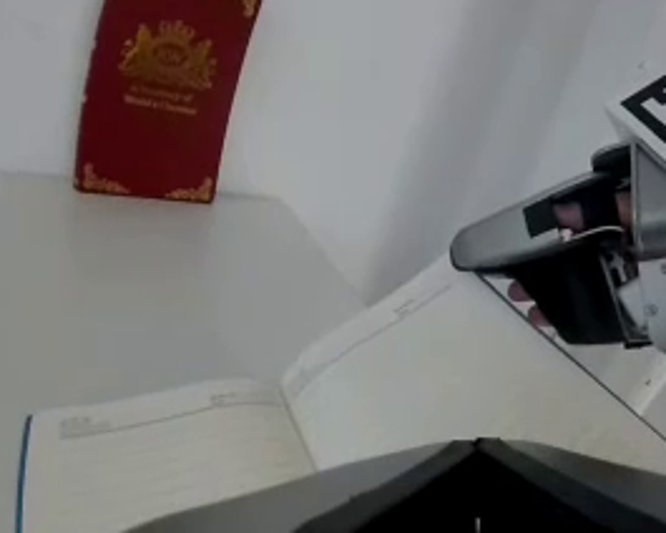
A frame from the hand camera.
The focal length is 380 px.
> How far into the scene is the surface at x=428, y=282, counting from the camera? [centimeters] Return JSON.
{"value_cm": 24.2}
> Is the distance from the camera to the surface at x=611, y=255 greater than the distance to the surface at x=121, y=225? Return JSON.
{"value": false}
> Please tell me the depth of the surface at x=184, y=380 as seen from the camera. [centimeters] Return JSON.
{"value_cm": 24.9}
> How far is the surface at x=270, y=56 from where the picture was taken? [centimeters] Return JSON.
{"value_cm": 48.7}
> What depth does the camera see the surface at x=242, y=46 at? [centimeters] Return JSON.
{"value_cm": 42.9}
